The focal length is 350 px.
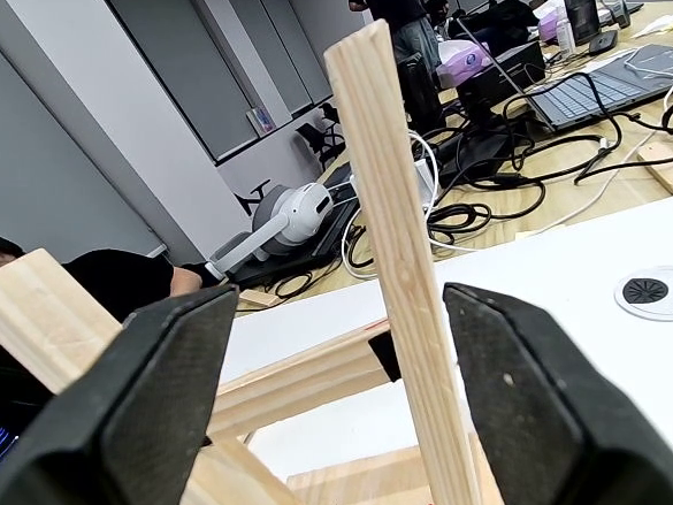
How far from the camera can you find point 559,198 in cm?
41.8

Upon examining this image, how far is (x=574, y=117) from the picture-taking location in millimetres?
555

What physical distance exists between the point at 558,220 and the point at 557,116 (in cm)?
30.8

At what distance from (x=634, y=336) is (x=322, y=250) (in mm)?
440

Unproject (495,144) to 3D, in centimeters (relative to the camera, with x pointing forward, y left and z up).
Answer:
(61.8, -27.7, 18.8)

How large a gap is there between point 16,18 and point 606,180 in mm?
1804

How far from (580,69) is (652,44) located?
135 millimetres

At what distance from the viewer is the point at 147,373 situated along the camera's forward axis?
6.1 cm

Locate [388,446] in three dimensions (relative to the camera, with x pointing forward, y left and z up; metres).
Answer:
(0.242, -0.037, -0.139)

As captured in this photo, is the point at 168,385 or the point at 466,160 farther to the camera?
the point at 466,160

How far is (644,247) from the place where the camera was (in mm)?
281

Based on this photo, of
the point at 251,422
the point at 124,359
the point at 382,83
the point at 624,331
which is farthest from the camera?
the point at 624,331

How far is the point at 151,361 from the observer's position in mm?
63

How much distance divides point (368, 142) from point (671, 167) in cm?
41.4

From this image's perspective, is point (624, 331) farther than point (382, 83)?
Yes

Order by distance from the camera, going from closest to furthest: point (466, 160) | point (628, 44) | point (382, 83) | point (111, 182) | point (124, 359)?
point (124, 359)
point (382, 83)
point (466, 160)
point (628, 44)
point (111, 182)

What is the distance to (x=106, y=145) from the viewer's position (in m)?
1.436

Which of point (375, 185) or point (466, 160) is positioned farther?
point (466, 160)

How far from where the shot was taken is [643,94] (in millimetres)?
511

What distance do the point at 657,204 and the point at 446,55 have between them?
32.16 inches

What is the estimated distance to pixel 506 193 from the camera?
490 millimetres

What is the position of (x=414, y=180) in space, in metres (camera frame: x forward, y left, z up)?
(0.104, -0.023, 0.021)

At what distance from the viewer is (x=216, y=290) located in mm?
94
